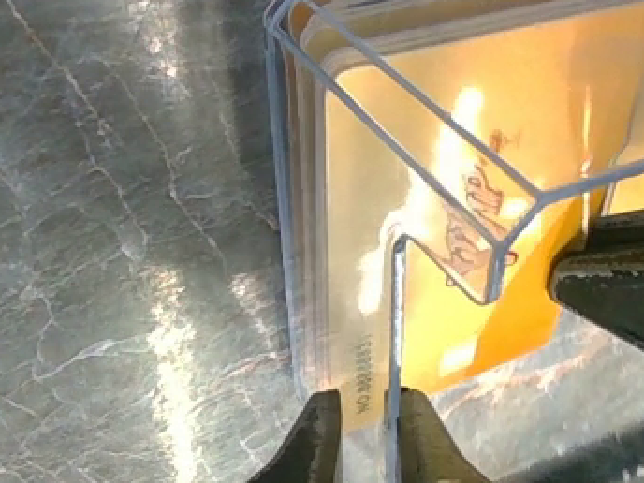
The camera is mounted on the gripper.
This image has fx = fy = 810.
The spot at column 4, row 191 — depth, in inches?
Approximately 4.8 in
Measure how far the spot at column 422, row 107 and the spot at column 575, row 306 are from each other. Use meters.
Approximately 0.060 m
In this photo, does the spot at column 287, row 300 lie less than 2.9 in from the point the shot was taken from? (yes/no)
No
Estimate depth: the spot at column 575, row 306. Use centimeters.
Approximately 16.0 cm
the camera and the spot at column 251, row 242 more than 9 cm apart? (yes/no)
Yes
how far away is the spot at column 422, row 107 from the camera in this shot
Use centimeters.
Approximately 12.4 cm
